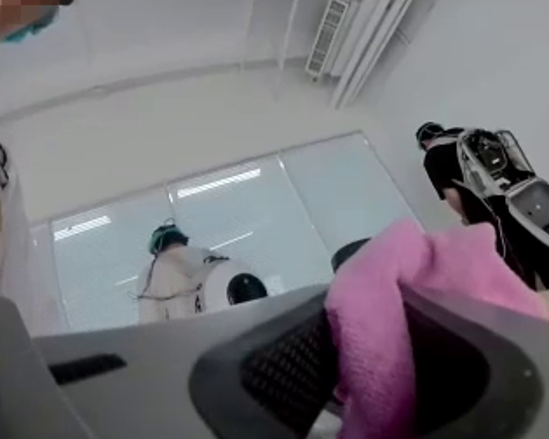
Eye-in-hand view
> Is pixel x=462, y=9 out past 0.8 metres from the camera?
yes
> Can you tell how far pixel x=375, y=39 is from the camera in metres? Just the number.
1.98
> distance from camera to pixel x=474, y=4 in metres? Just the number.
1.21
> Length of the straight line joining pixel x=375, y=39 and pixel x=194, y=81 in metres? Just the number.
2.05
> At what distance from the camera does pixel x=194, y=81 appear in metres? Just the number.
2.83
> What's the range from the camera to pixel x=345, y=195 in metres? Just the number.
2.57
